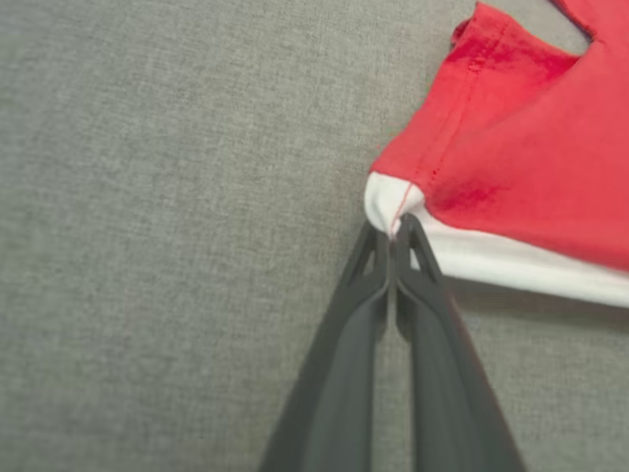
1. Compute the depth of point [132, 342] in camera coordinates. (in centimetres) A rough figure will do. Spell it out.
eleven centimetres
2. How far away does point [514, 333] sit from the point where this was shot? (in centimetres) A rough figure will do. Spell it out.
twelve centimetres
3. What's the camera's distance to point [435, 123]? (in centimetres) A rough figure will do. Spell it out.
fifteen centimetres
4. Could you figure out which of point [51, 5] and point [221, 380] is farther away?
point [51, 5]
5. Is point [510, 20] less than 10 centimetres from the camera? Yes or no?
no
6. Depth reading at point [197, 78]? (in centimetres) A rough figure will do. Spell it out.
fourteen centimetres
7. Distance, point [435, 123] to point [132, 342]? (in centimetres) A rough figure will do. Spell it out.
thirteen centimetres
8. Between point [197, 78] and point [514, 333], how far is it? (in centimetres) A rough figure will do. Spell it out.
fourteen centimetres
